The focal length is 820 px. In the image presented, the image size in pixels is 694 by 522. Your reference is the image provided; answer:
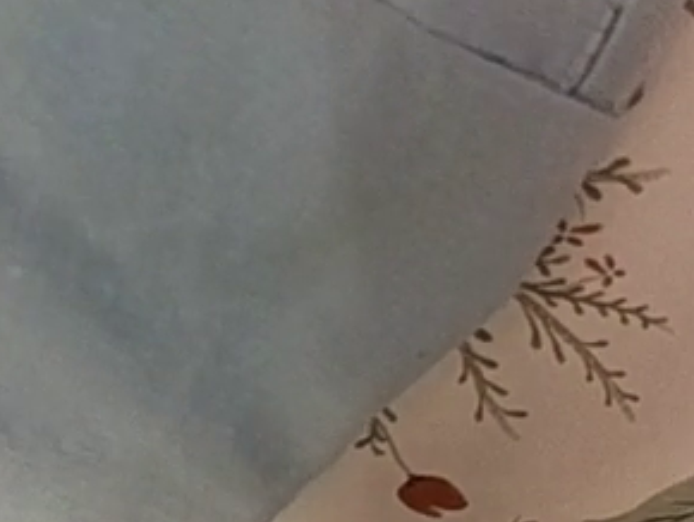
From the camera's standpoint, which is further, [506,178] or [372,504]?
[372,504]

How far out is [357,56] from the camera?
3.09 inches

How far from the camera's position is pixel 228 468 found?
102 mm

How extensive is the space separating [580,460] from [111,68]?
0.241 ft

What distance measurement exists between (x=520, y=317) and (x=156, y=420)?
0.152 feet

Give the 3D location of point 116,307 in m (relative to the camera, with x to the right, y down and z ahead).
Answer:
(-0.027, 0.006, 0.093)

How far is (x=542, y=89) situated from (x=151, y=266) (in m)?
0.046

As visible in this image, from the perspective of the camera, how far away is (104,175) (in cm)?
8.5

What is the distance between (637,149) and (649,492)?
0.048 meters

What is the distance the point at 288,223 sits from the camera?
0.284ft

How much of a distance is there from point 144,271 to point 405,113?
0.113ft

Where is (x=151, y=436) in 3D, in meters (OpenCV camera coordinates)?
(-0.025, 0.023, 0.101)

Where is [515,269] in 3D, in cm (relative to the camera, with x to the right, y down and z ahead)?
(1.8, 0.1, 8.7)

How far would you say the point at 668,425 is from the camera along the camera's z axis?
0.318 feet

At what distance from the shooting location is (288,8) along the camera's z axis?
0.252 feet

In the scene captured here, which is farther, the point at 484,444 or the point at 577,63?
the point at 484,444

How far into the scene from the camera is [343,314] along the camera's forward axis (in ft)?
0.299

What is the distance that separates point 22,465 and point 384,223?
62 mm

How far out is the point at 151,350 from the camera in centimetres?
9.5

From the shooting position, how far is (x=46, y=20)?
78 mm
